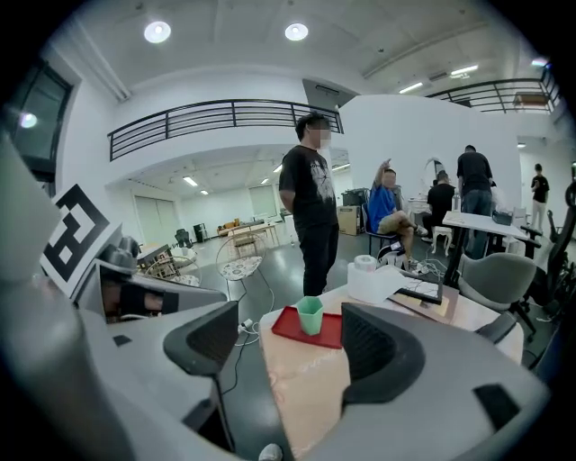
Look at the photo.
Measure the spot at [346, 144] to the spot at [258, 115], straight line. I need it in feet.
The 3D distance between the spot at [346, 144] and the spot at [258, 115] comes to 8.0 ft.
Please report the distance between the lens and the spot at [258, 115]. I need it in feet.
The camera's distance to the spot at [258, 115] comes out to 8.0 ft.
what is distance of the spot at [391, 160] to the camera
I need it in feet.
Looking through the camera, the spot at [391, 160] is about 7.7 ft away.
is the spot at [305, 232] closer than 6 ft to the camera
Yes.
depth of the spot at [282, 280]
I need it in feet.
The spot at [282, 280] appears at a camera distance of 5.7 ft.
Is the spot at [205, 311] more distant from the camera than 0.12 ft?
Yes.
